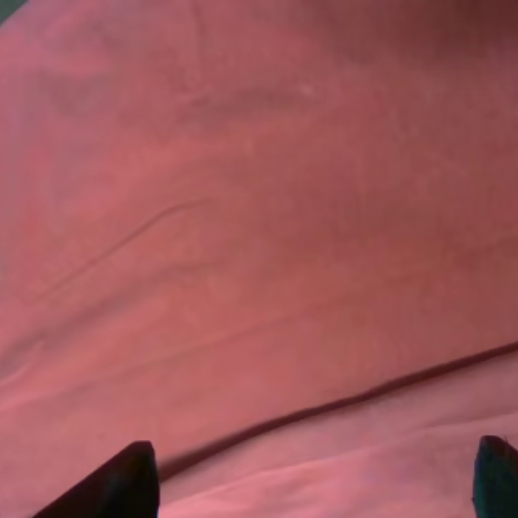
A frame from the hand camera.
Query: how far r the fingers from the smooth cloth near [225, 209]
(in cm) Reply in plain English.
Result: Approximately 15.9 centimeters.
